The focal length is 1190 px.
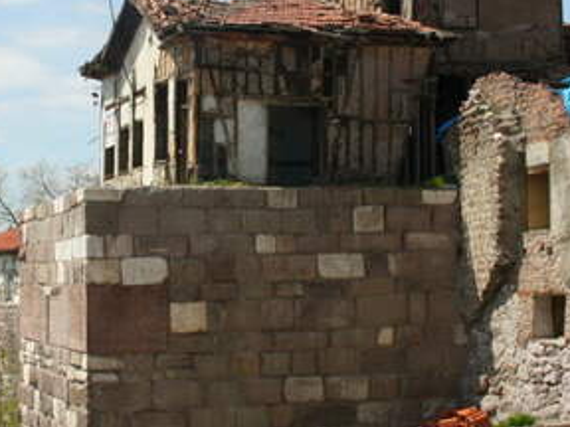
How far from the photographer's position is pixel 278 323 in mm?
13885

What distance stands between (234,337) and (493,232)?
328 centimetres

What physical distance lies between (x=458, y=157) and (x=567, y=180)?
6.48 ft

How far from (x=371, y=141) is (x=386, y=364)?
11.8ft

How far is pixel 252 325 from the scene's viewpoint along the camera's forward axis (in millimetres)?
13787

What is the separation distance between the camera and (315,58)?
16428mm

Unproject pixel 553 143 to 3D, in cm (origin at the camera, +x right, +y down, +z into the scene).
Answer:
(303, -80, 1371)

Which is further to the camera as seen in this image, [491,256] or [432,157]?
[432,157]

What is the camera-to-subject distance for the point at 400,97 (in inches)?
658

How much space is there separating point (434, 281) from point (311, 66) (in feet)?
12.0

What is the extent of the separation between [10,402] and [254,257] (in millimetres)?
12701

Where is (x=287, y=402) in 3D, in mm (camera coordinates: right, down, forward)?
(32, 2202, 13872)

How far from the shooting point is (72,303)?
13.7 metres

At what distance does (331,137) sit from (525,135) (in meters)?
3.09

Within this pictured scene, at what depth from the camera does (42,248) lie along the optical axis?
15383mm

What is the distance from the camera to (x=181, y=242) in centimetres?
1354

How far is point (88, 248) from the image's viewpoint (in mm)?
13152

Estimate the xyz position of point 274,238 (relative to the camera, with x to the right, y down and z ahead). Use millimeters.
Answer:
(-130, 290, 13948)

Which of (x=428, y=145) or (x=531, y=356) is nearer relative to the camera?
(x=531, y=356)

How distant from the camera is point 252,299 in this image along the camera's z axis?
1380 centimetres
